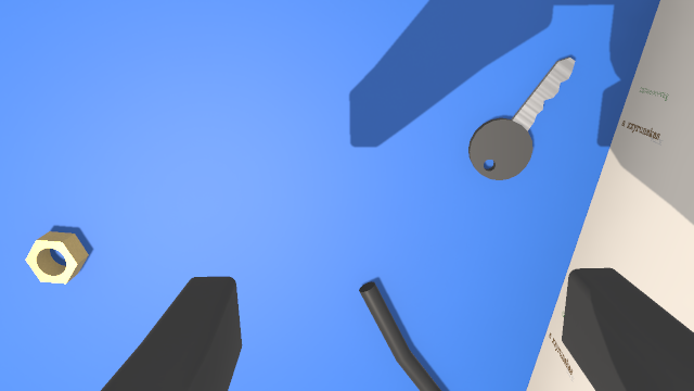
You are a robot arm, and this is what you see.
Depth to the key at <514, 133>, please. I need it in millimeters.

178

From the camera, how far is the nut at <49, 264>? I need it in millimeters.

199

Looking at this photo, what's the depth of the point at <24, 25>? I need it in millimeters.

177

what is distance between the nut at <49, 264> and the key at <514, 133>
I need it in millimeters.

170

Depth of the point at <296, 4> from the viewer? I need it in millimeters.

172

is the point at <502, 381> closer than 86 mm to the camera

No

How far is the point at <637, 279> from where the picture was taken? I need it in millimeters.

151

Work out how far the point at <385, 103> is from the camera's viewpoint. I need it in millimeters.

180

